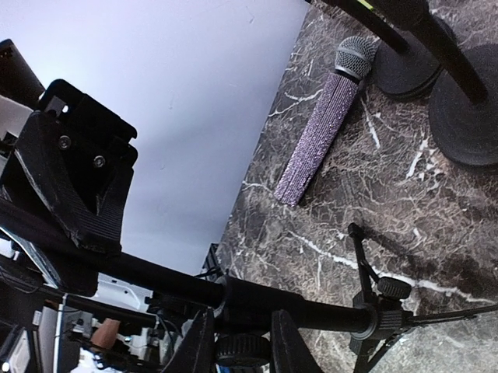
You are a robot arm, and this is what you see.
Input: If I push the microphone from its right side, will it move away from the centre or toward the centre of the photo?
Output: toward the centre
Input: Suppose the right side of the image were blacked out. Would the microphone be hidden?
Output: yes
